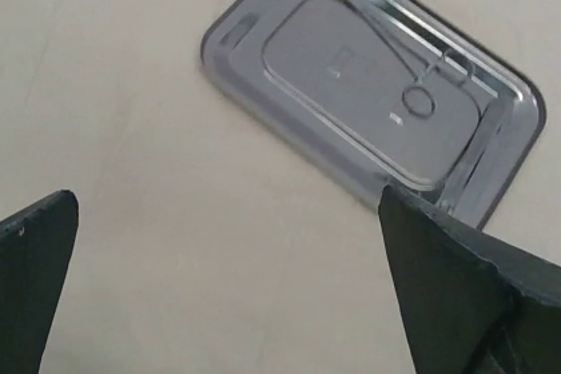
What's the left-right separation from the fingertips to the cloth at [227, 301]? Round it. Say it as you would aloud. left one centimetre
Depth to the cloth, please. Round it. Say it as you would aloud. thirty-four centimetres
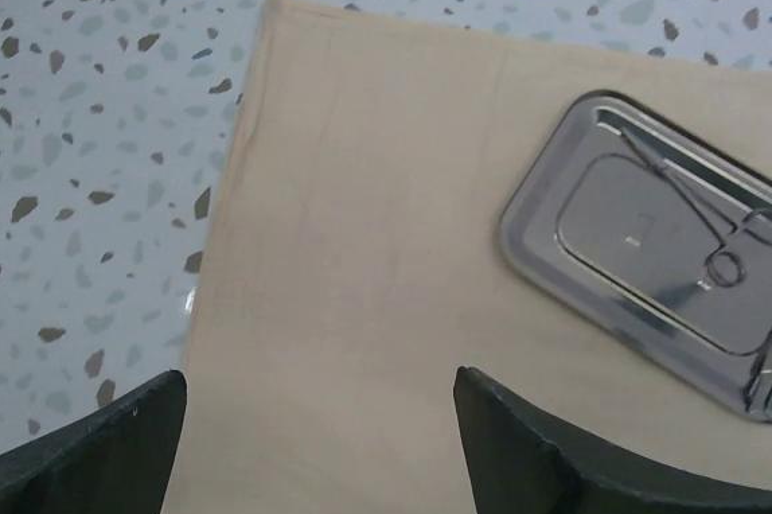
What's the left-right separation from the fingertips to the tray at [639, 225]? Round it. Say it as you would aloud. right twenty-two centimetres
Depth to the cloth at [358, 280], please. Round it. Say it as you would aloud. thirty-eight centimetres
